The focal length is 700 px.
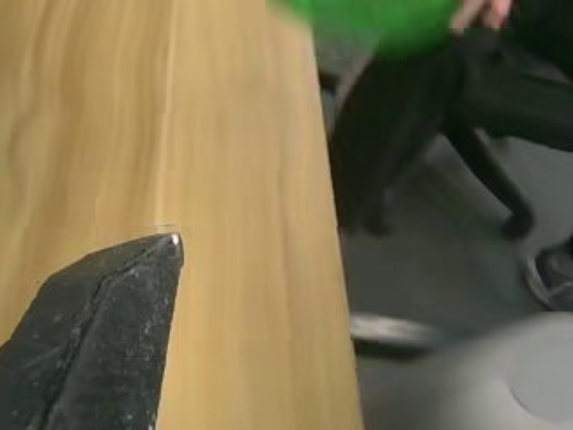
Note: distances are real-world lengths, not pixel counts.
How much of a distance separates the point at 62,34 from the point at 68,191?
0.404 feet

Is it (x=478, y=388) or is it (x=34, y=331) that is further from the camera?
(x=478, y=388)

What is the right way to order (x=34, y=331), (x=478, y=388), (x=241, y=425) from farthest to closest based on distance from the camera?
(x=478, y=388) > (x=241, y=425) > (x=34, y=331)

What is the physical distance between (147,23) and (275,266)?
7.51 inches

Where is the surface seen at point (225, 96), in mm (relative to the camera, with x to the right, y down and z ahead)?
(-36, -71, 421)

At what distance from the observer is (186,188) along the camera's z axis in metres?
0.365

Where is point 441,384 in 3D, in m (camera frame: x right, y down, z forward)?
(0.095, 0.104, 0.424)

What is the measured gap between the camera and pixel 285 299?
34.2 centimetres

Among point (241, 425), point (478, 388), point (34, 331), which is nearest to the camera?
point (34, 331)

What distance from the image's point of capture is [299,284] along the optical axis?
1.152 ft

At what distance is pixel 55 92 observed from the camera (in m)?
0.384

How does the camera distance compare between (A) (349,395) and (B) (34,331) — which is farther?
(A) (349,395)

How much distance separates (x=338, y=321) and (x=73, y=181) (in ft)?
0.480

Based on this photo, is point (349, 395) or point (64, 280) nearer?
point (64, 280)

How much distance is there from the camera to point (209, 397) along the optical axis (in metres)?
0.298

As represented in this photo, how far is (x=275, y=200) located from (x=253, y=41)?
140 millimetres

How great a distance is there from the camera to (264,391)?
1.008 ft

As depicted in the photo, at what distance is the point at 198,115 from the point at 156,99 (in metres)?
0.025

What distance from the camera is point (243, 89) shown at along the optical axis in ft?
1.415

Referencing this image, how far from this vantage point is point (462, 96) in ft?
3.015

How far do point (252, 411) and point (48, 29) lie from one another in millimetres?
258

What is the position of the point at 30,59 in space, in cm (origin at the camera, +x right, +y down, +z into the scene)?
(-14.1, -8.7, 39.8)

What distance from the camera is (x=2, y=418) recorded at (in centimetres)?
6.4
